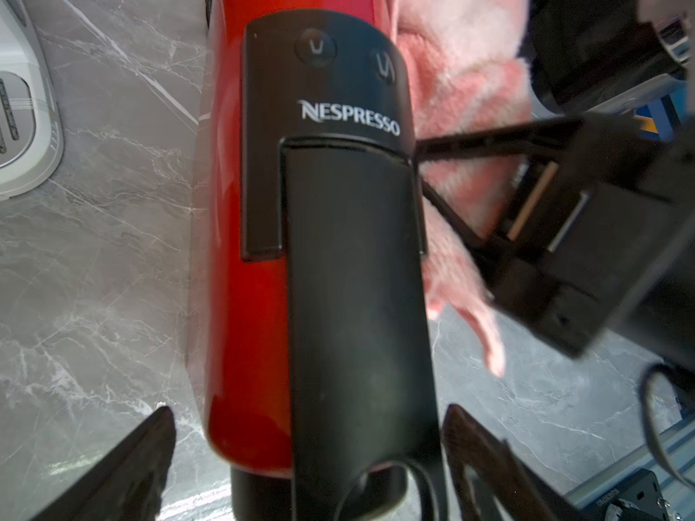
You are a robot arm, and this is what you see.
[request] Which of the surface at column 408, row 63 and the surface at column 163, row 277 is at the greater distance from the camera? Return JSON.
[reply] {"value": "surface at column 163, row 277"}
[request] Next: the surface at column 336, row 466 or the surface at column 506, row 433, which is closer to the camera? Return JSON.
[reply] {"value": "surface at column 336, row 466"}
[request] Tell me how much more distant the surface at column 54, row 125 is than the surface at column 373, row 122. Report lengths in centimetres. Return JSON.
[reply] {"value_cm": 11}
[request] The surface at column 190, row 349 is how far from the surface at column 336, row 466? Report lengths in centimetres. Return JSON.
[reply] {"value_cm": 20}
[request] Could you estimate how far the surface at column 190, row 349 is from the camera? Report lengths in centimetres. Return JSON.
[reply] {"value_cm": 23}
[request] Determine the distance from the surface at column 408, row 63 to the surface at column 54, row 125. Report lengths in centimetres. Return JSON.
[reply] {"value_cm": 26}
